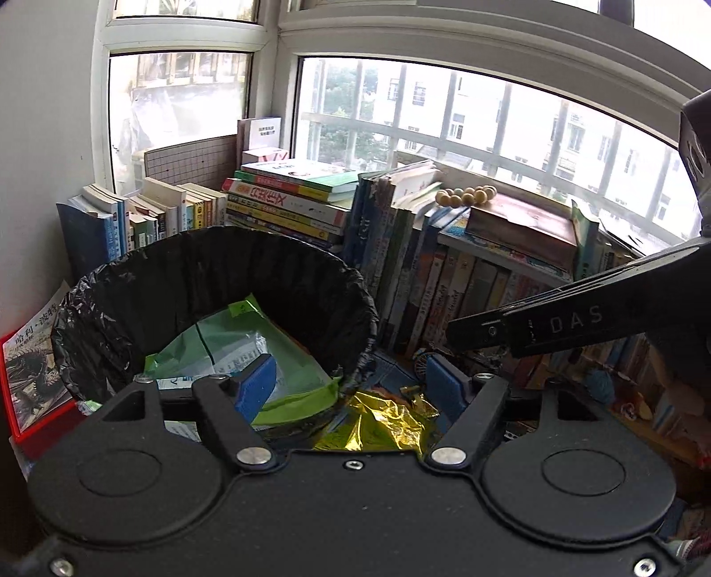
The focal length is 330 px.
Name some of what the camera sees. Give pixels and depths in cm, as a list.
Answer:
- green bag [240,350]: 35.3 cm

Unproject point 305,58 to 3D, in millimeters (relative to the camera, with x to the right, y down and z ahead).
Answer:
(-120, -548, 685)

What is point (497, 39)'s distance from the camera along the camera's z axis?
419 mm

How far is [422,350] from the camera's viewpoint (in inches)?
19.88

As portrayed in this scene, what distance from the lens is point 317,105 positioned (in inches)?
30.17

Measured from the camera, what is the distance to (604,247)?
361 millimetres

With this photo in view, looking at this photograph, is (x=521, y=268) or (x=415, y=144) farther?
(x=415, y=144)

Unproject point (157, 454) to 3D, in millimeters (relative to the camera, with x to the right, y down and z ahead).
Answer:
(-41, 36, 53)

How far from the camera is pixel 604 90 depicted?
1.156 ft

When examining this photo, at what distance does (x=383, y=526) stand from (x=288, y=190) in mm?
545

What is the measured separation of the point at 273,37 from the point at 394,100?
1.146ft

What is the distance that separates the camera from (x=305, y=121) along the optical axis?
78.6 cm

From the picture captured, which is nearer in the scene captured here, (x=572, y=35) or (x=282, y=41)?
(x=572, y=35)

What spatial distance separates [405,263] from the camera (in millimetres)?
503

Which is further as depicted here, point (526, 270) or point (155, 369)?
point (526, 270)

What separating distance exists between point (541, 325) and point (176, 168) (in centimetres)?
73.5

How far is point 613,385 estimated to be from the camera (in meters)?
0.383

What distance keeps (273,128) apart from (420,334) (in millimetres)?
591
